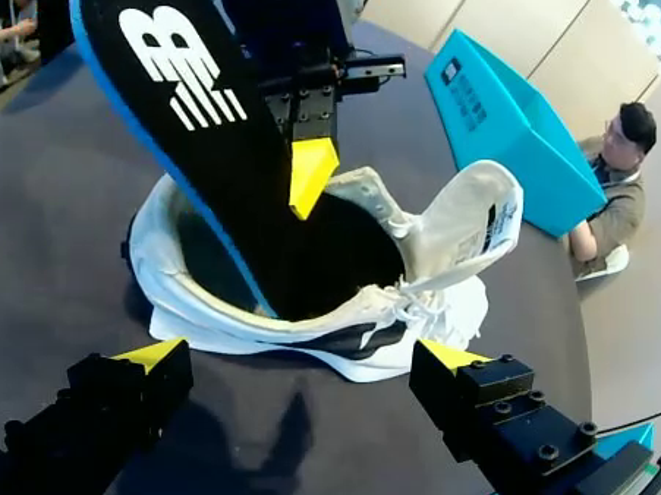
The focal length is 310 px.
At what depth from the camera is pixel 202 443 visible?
167 mm

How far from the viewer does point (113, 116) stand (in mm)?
249

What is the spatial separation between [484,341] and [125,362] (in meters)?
0.34

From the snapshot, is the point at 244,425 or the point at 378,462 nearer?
the point at 244,425

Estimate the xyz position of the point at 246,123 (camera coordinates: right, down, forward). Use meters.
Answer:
(-0.030, -0.045, 0.103)

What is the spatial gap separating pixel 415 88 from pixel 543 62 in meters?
2.15

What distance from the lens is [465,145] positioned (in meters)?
0.43

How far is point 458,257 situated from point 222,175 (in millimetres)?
139

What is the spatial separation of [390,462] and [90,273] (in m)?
0.28

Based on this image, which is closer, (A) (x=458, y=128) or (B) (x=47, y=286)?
(B) (x=47, y=286)

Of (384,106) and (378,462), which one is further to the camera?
(384,106)

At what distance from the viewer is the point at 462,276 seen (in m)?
0.14

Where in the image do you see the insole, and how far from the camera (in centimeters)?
[210, 120], 8.2 centimeters

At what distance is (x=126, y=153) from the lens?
0.24 meters

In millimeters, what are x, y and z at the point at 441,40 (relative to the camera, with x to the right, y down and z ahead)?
(820, -1425, 1708)

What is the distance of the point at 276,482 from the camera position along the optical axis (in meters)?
0.17

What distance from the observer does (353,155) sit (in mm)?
357

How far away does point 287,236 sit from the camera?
143 mm
